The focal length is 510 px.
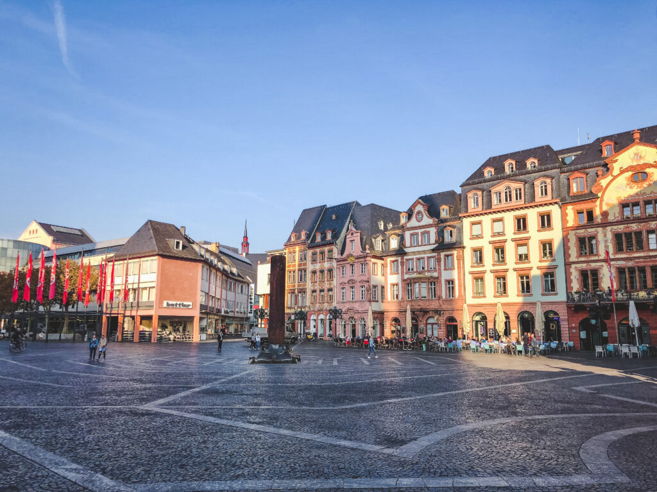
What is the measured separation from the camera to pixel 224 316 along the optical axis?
79188mm

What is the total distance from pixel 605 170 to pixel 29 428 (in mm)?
45882

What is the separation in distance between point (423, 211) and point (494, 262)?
35.1 ft

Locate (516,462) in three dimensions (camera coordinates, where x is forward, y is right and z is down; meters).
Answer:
(7.61, 2.77, 3.20)

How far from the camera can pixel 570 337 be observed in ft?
142

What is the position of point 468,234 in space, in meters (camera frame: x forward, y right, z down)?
(51.59, 14.05, -1.19)

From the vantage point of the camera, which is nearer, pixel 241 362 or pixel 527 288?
pixel 241 362

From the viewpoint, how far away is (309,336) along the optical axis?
6306 cm

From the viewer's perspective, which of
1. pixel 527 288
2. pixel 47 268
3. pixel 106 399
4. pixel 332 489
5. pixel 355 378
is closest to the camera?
pixel 332 489

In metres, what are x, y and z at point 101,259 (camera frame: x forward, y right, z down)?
(71.94, -31.70, 1.84)

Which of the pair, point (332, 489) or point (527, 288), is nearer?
point (332, 489)

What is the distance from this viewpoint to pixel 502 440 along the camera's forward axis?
9.05 m

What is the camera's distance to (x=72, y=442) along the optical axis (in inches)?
341

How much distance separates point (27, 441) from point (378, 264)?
184ft

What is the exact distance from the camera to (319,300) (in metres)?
69.0

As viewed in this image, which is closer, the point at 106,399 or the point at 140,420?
the point at 140,420

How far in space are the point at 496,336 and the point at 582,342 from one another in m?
7.16

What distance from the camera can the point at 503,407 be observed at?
41.6 feet

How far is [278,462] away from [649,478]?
4997mm

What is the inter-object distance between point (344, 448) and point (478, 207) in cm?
4557

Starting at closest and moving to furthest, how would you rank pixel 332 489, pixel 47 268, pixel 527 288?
pixel 332 489, pixel 527 288, pixel 47 268

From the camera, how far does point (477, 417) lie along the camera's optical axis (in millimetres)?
11312

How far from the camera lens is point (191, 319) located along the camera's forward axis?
65.0 m
